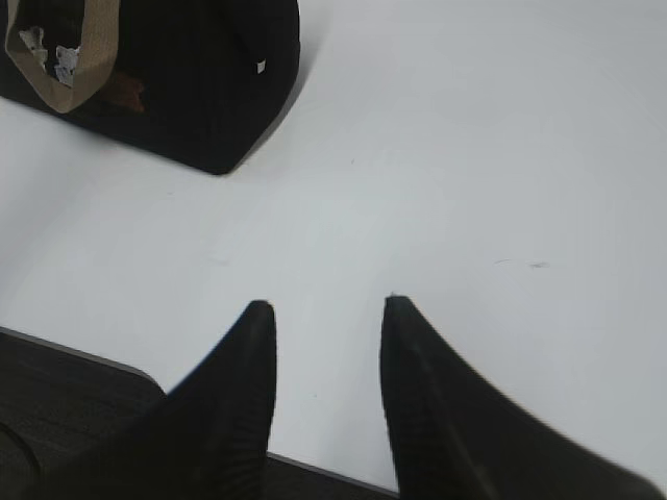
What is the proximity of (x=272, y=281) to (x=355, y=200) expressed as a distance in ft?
0.315

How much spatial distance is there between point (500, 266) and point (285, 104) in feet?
0.776

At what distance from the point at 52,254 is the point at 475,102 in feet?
1.234

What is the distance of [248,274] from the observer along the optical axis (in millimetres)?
376

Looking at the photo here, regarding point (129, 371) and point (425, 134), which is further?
point (425, 134)

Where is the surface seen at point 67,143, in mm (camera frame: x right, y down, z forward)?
(-230, -75, 442)

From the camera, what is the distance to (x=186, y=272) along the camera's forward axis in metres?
0.376

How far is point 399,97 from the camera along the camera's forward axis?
474 millimetres

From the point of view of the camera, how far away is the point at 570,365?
0.340 m

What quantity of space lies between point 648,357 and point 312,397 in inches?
8.87

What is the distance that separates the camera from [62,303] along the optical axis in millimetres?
362

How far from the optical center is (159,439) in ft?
0.219

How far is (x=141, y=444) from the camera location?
6.6 centimetres

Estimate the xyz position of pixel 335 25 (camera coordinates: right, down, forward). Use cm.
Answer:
(-0.1, -21.3, 53.3)

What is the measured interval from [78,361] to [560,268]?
0.342m

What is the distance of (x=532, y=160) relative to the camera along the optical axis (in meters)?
0.436

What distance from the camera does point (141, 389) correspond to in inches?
12.89

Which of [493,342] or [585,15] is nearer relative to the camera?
[493,342]

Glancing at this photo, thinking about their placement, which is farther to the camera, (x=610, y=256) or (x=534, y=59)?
(x=534, y=59)

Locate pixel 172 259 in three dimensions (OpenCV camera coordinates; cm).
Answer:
(-12.2, 2.1, 38.2)
